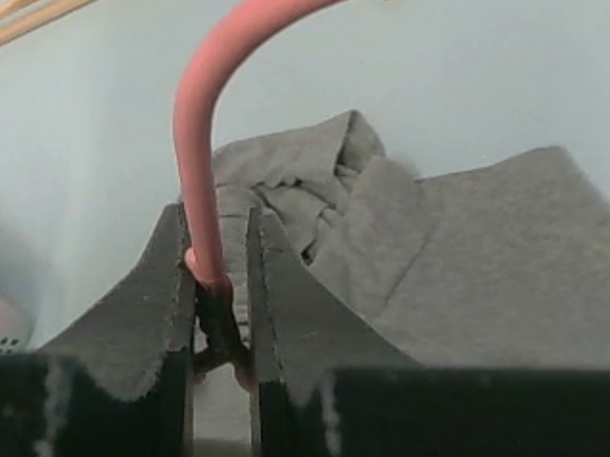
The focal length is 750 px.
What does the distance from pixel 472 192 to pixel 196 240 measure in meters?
0.382

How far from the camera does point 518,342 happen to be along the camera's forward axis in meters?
0.420

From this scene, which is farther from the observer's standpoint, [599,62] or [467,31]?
[467,31]

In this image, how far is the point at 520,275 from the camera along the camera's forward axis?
0.435m

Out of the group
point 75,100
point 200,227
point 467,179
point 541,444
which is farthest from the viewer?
point 75,100

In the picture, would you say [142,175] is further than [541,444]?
Yes

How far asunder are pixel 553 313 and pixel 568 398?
402 mm

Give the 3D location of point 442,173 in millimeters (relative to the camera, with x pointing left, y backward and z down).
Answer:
(-89, -501, -37)

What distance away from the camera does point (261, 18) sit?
8.7 cm

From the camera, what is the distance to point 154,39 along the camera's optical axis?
0.694 m

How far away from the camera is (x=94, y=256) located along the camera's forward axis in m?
0.656

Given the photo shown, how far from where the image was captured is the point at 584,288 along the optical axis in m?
0.419

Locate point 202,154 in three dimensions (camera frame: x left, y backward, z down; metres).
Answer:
(0.014, -0.104, -0.010)

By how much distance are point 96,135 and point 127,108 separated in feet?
0.140

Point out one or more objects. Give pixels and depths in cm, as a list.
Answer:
- t-shirt (534, 256): 43.9 cm

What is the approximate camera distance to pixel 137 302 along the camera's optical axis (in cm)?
10.0

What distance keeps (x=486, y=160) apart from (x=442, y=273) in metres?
0.084

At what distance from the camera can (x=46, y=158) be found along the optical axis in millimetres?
733
